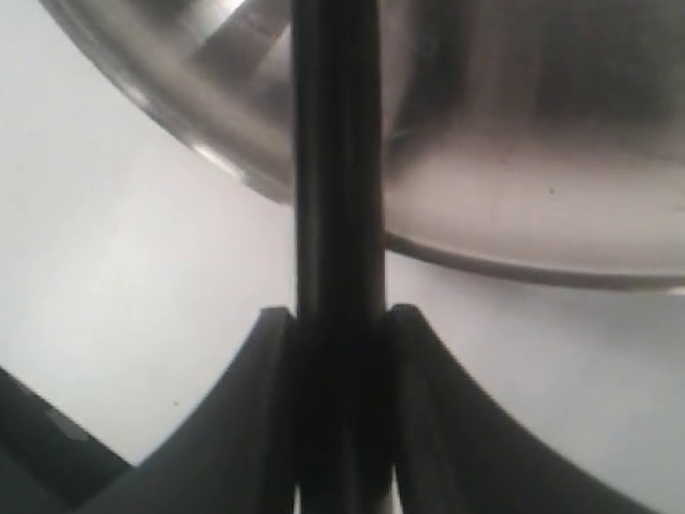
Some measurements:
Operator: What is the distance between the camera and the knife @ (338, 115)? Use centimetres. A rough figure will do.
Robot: 10 cm
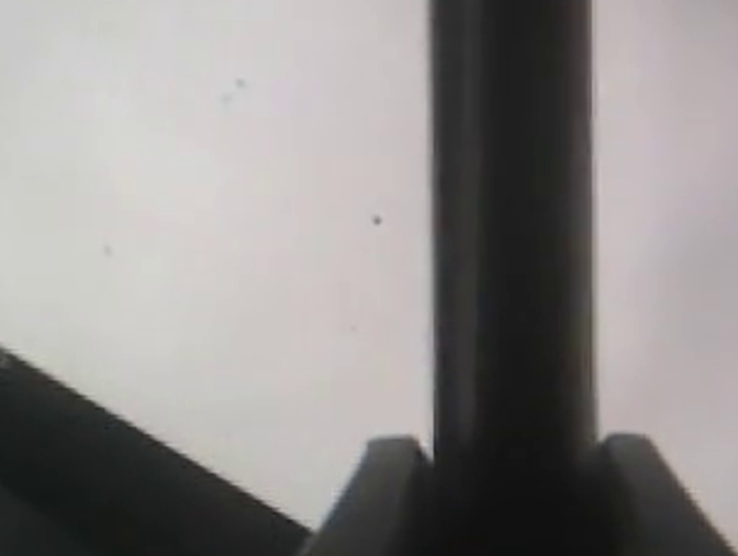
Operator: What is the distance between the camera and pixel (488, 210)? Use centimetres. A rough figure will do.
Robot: 10 cm
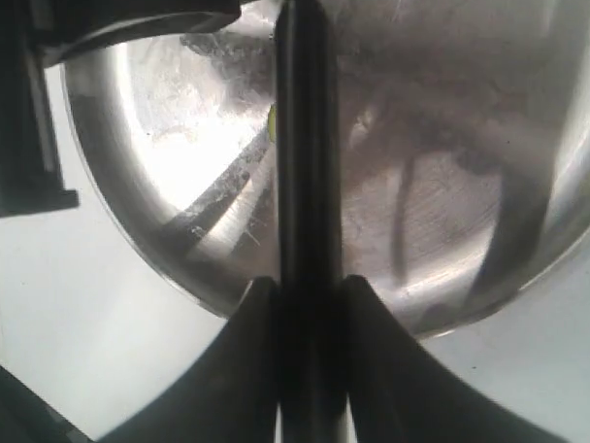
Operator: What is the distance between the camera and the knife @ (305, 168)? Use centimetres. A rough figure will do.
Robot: 10 cm
